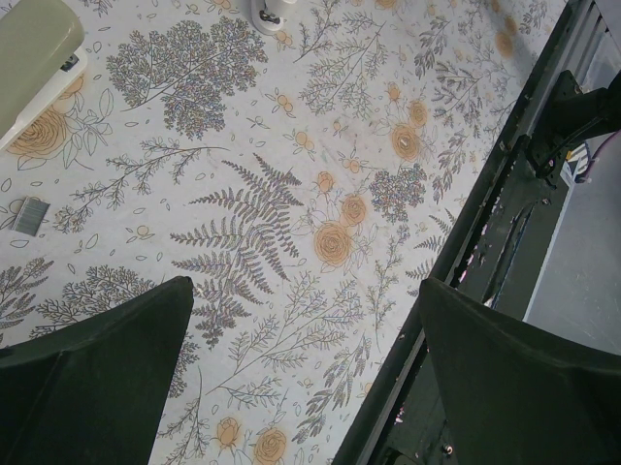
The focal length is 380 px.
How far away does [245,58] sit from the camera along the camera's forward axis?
0.318m

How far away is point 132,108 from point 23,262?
0.124 m

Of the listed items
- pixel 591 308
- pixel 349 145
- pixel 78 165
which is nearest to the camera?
pixel 78 165

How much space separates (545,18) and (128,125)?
645 millimetres

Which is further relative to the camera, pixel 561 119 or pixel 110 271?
pixel 561 119

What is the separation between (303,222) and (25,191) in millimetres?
198

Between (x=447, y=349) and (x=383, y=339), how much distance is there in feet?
0.829

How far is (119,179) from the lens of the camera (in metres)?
0.261

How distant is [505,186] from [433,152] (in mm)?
131

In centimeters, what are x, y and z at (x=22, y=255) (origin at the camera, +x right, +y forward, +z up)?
(-17.8, 22.9, -1.1)

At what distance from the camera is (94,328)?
0.092m

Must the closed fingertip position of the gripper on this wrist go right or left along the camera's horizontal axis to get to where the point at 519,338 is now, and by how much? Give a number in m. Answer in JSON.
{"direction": "right", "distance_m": 0.052}

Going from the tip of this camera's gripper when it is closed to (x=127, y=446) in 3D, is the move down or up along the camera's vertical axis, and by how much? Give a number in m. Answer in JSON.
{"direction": "down", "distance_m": 0.037}

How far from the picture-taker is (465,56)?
0.472m

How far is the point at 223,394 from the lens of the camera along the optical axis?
0.928ft

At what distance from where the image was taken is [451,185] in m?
0.435

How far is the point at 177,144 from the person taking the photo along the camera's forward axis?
28.3 cm

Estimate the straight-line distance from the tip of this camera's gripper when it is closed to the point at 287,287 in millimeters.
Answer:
171

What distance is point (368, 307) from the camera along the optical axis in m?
0.358

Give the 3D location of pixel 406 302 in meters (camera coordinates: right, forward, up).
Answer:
(0.095, 0.382, -0.066)

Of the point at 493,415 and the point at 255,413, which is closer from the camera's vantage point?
the point at 493,415

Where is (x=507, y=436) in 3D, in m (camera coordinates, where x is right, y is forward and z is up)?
(0.044, 0.084, -0.045)

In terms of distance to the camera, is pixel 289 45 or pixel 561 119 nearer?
pixel 289 45

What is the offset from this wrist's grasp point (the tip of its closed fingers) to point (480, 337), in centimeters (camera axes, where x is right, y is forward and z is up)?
(4.7, -5.2, -0.7)

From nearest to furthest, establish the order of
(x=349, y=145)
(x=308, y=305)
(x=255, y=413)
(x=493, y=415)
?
(x=493, y=415) < (x=255, y=413) < (x=308, y=305) < (x=349, y=145)

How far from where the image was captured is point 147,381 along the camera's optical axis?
11.0 centimetres

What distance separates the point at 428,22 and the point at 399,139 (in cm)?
16.3
